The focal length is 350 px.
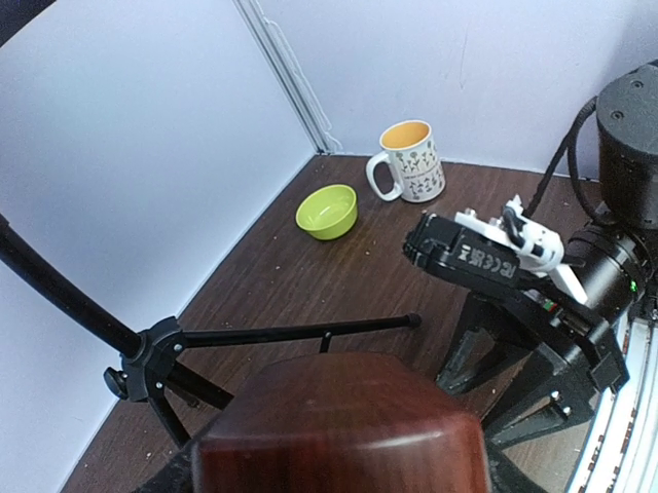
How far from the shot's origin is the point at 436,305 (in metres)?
0.449

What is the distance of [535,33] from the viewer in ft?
1.289

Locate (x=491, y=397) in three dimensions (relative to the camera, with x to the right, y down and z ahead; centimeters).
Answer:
(17.3, 15.8, 34.1)

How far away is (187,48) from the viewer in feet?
1.869

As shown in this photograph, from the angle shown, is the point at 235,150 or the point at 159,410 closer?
the point at 159,410

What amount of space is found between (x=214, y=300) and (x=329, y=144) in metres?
0.505

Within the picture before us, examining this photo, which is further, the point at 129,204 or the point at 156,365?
the point at 129,204

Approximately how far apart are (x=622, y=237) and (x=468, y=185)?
0.442 metres

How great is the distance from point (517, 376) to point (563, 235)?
14.83 inches

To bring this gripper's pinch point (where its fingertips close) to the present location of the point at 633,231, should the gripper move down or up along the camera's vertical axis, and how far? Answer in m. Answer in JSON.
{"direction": "up", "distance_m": 0.067}

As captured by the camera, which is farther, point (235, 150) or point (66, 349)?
point (235, 150)

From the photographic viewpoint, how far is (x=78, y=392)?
1.712ft

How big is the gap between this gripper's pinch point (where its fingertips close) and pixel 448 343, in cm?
34.7

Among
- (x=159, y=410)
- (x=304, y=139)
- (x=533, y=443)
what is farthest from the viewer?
(x=304, y=139)

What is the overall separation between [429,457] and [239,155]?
2.478 ft

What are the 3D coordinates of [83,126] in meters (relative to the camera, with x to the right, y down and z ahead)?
(-0.445, -0.228, 0.465)

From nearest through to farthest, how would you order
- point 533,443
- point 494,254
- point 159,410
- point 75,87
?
point 494,254
point 159,410
point 533,443
point 75,87

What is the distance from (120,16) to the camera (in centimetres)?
44.8

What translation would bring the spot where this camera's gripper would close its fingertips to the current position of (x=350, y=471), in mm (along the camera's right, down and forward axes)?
(1, -13, -38)

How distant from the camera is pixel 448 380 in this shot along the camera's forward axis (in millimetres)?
211

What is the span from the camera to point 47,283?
15.6cm

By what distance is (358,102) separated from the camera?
73.3cm

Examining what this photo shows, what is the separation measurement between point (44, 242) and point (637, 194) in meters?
0.726

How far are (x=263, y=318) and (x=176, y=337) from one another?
33.7 centimetres

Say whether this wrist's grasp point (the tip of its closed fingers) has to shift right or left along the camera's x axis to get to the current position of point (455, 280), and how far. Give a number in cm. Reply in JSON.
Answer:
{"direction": "right", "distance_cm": 5.0}

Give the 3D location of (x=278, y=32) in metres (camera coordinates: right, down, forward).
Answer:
(-0.136, -0.514, 0.670)

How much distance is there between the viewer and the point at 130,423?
0.519 metres
